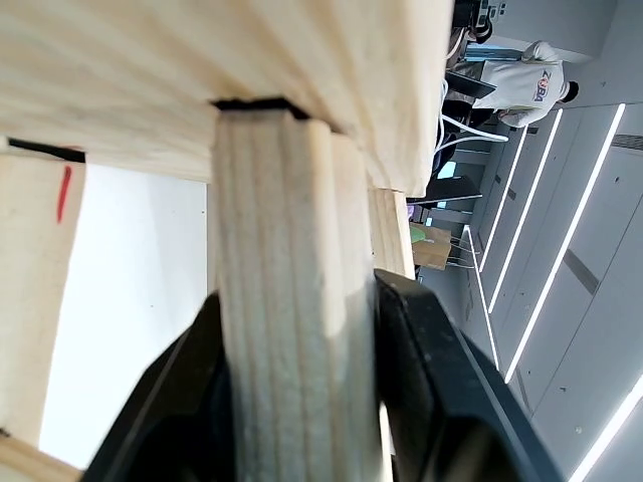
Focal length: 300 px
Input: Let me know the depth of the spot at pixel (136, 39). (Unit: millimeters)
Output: Maybe 42 mm.
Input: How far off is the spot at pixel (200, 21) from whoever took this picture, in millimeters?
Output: That's 39 mm.
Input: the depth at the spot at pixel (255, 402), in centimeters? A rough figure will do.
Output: The spot at pixel (255, 402) sits about 6 cm away.
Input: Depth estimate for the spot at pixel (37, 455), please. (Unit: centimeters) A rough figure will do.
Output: Looks like 11 cm.
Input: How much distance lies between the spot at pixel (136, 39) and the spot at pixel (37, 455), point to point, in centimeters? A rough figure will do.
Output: 15 cm
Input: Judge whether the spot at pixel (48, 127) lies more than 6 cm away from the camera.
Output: yes
